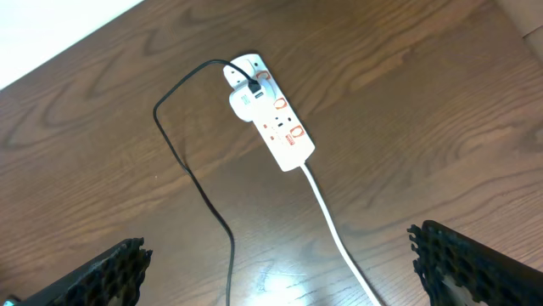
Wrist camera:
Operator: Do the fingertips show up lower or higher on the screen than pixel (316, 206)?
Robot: lower
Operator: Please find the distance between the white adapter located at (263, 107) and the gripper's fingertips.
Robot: 34.6 cm
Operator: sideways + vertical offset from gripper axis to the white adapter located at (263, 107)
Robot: left by 1.1 cm and down by 4.3 cm
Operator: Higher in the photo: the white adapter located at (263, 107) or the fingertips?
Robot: the white adapter located at (263, 107)
